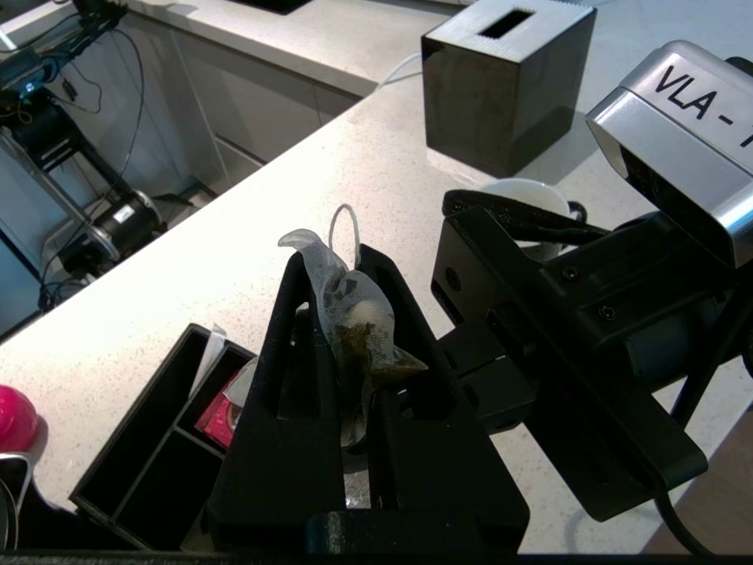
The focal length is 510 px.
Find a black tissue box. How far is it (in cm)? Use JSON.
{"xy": [503, 78], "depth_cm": 51.4}
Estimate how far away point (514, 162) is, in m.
0.586
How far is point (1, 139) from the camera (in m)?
1.257
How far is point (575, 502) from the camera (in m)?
0.385
